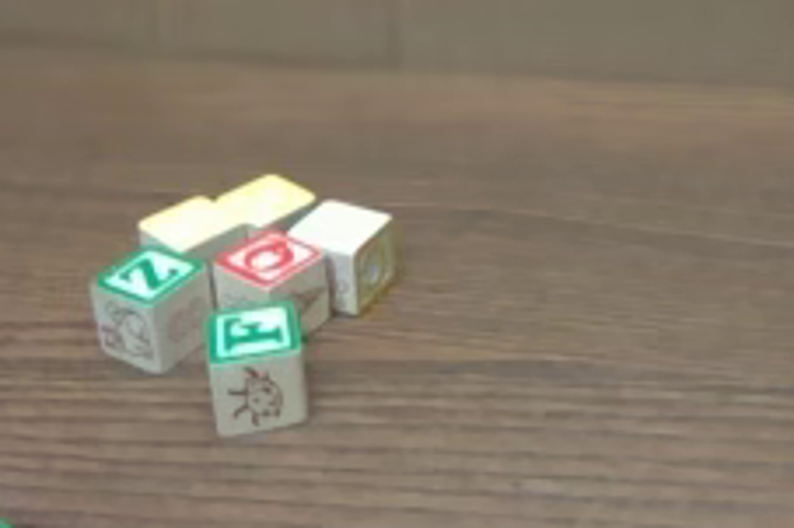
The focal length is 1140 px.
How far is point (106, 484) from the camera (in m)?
0.35
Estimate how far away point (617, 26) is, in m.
0.64
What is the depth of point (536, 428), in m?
0.38
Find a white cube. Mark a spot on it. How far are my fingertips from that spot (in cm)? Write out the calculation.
Where the fingertips would meet: at (533, 524), depth ≈ 9.5 cm
White cube: at (271, 270), depth ≈ 41.0 cm
Forward = object depth - fingertip depth = 41.0 - 9.5 = 31.5 cm
Right of the fingertips ≈ -9.5 cm
Down from the fingertips ≈ 2.4 cm
Straight-line distance = √(forward² + right² + down²) = √(31.5² + (-9.5)² + 2.4²) = 33.0 cm
